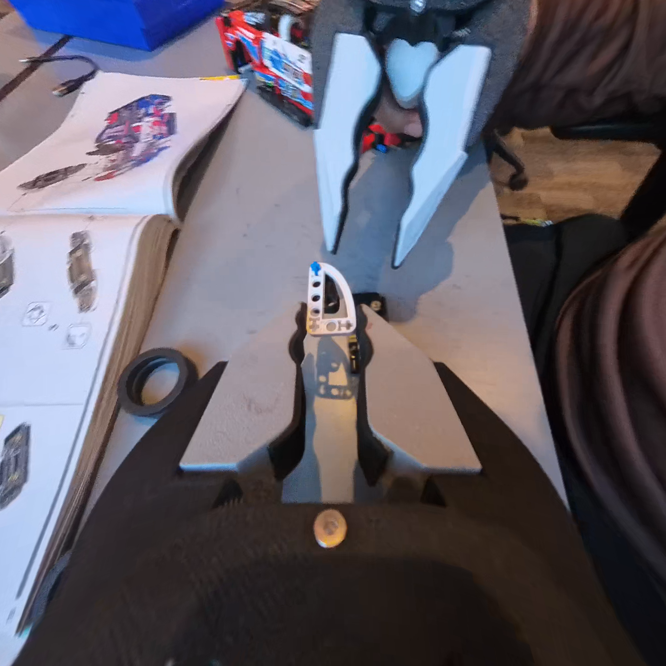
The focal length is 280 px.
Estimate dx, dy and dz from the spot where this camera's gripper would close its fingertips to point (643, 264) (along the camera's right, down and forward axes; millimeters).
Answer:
(240, -38, 64)

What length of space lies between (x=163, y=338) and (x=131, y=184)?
14.1cm

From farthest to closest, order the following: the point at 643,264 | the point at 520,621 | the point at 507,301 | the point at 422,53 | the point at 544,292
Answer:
the point at 544,292 → the point at 643,264 → the point at 507,301 → the point at 422,53 → the point at 520,621

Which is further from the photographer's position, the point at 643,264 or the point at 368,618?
the point at 643,264

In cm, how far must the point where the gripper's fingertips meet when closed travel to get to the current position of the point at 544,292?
27.0

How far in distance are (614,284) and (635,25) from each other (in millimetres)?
178

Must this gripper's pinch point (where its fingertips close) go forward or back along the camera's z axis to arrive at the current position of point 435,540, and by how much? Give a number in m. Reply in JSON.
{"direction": "back", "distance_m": 0.104}

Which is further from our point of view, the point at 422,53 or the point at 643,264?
the point at 643,264

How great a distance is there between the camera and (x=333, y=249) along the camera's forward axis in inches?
6.89

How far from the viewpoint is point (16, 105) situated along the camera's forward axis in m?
0.35

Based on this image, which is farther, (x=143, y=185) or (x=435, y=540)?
(x=143, y=185)

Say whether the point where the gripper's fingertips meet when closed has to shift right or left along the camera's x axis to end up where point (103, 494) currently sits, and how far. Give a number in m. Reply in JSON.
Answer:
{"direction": "left", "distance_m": 0.048}

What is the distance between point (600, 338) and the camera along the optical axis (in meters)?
0.21

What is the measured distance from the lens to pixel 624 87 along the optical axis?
0.22 metres

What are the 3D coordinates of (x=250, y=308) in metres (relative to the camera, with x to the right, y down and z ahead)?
(-0.060, -0.018, 0.203)

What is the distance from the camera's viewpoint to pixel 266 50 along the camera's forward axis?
29.7 centimetres

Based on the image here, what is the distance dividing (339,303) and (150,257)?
0.506 ft

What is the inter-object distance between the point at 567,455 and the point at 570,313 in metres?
0.13

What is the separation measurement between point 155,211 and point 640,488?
40.1 cm

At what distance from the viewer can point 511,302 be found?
0.20m

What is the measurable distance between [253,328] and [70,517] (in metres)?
0.14

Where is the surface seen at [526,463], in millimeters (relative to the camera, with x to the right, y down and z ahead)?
(44, 30, 64)

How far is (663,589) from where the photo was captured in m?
0.19

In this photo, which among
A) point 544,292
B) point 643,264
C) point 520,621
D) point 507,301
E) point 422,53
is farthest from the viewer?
point 544,292

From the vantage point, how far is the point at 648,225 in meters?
0.38

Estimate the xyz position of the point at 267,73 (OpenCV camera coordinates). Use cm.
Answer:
(-7.1, -28.5, 30.7)

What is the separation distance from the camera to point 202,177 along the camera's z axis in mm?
271
